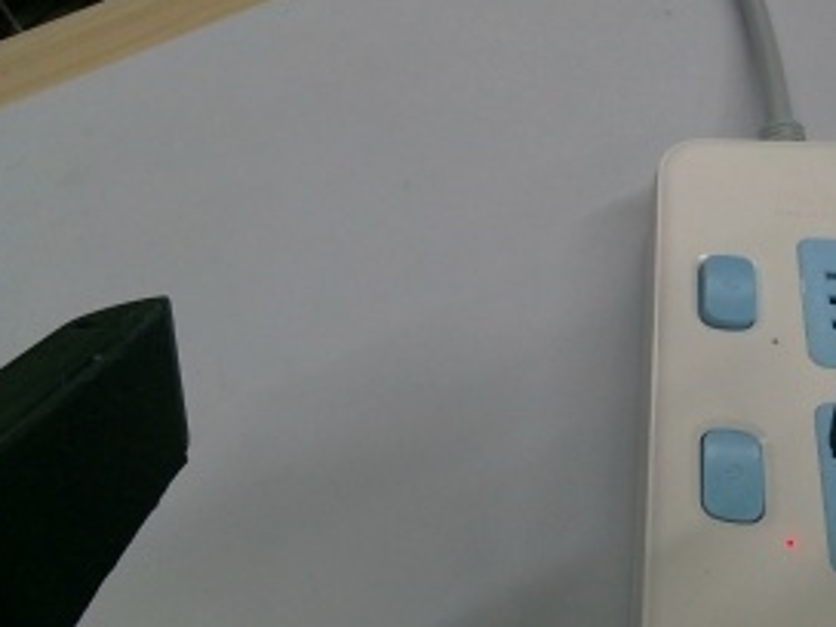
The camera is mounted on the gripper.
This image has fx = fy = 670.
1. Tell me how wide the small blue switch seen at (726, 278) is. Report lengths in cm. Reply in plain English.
For the small blue switch seen at (726, 278), the width is 1.2 cm.
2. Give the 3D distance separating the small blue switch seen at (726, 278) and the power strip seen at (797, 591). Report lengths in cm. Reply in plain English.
The segment joining the small blue switch seen at (726, 278) and the power strip seen at (797, 591) has a length of 6.5 cm.
